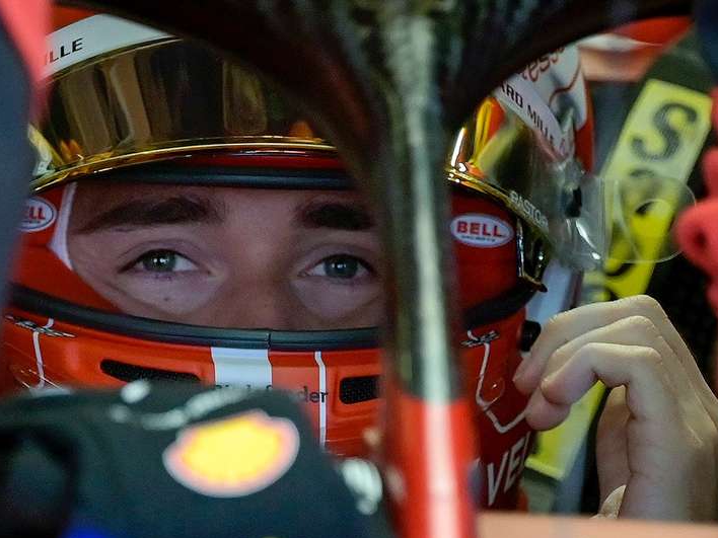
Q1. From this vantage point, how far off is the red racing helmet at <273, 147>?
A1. 66.4 cm.

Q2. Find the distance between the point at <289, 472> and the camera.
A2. 38.0 cm.

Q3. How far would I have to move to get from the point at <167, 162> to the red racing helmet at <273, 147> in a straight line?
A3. 5.5 cm.

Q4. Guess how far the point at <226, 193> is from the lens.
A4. 69.2 cm.

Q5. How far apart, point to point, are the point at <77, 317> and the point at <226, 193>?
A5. 9.8 cm.

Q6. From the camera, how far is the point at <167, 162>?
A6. 68.9 cm.

